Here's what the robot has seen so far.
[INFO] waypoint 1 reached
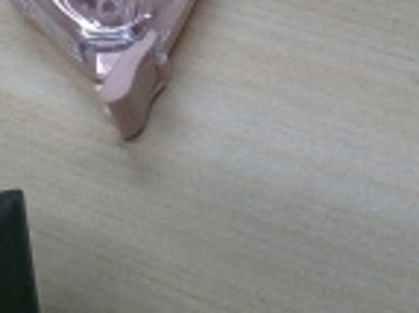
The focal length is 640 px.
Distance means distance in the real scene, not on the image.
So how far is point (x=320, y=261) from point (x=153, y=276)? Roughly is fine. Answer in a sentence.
A string stretched from point (x=320, y=261) to point (x=153, y=276) would measure 3 cm.

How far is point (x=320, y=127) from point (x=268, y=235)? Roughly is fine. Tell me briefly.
The 3D distance between point (x=320, y=127) and point (x=268, y=235) comes to 2 cm.

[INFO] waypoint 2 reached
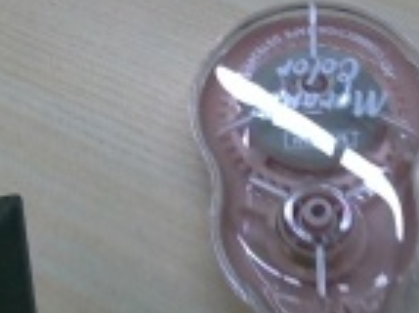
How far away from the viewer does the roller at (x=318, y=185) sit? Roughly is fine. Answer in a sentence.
Along the camera's viewing axis, the roller at (x=318, y=185) is 12 cm out.

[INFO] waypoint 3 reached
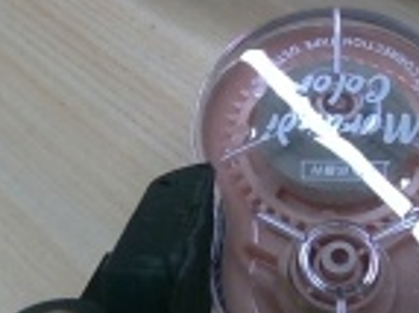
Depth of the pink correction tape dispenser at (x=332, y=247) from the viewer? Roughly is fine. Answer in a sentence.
The z-distance from the camera to the pink correction tape dispenser at (x=332, y=247) is 9 cm.

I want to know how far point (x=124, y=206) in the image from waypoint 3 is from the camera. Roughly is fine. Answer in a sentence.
The distance from the camera to point (x=124, y=206) in the image from waypoint 3 is 14 cm.

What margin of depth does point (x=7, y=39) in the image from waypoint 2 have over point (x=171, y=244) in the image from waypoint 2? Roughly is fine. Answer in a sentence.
The front-to-back separation from point (x=171, y=244) in the image from waypoint 2 back to point (x=7, y=39) in the image from waypoint 2 is 4 cm.

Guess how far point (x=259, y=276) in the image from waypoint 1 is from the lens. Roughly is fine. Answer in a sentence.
The camera sees point (x=259, y=276) in the image from waypoint 1 at a depth of 10 cm.

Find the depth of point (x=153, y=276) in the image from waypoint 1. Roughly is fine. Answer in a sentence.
From the lens, point (x=153, y=276) in the image from waypoint 1 is about 10 cm away.

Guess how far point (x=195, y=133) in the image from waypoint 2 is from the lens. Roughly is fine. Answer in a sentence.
Measured from the camera, point (x=195, y=133) in the image from waypoint 2 is 14 cm away.

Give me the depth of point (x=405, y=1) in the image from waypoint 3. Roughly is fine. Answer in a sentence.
The z-distance from the camera to point (x=405, y=1) in the image from waypoint 3 is 16 cm.

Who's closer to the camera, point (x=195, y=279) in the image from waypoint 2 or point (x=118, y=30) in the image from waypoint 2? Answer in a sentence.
Comparing point (x=195, y=279) in the image from waypoint 2 with point (x=118, y=30) in the image from waypoint 2, the nearer to the camera is point (x=195, y=279) in the image from waypoint 2.

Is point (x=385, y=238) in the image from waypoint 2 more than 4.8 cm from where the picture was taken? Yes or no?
Yes

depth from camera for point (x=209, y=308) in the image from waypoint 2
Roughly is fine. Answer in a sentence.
The distance between the lens and point (x=209, y=308) in the image from waypoint 2 is 13 cm.

